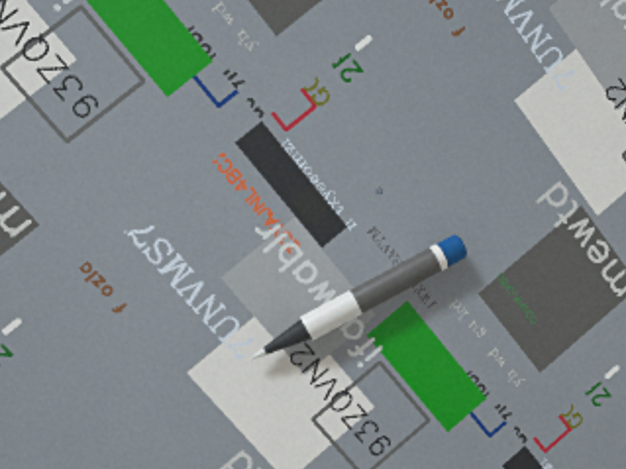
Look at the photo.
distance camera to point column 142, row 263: 24 centimeters
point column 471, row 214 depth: 25 centimeters
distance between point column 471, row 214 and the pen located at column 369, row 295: 5 centimeters
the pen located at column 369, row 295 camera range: 23 centimeters
